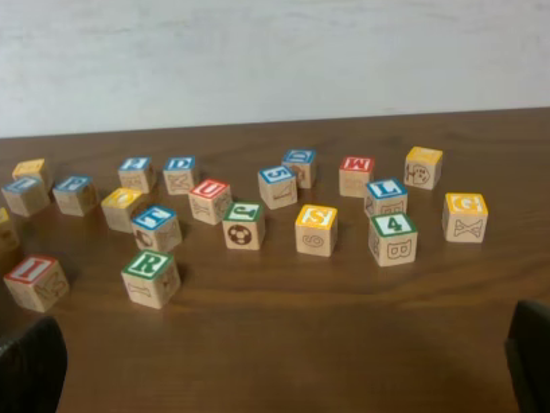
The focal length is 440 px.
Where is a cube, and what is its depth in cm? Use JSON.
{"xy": [318, 217], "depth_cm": 36.3}
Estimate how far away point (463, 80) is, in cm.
57.7
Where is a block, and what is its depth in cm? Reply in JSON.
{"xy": [151, 275], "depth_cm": 31.9}
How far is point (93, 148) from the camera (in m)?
0.594
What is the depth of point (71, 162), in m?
0.566
